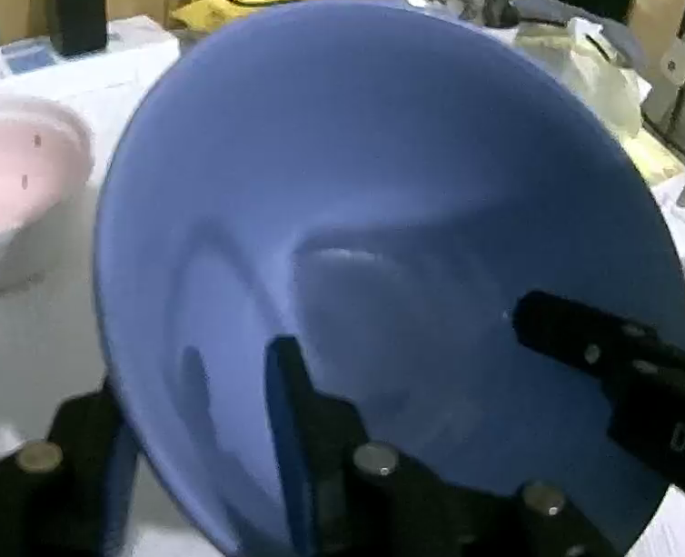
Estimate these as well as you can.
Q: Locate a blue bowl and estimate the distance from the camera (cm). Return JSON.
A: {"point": [387, 245], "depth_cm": 20.3}
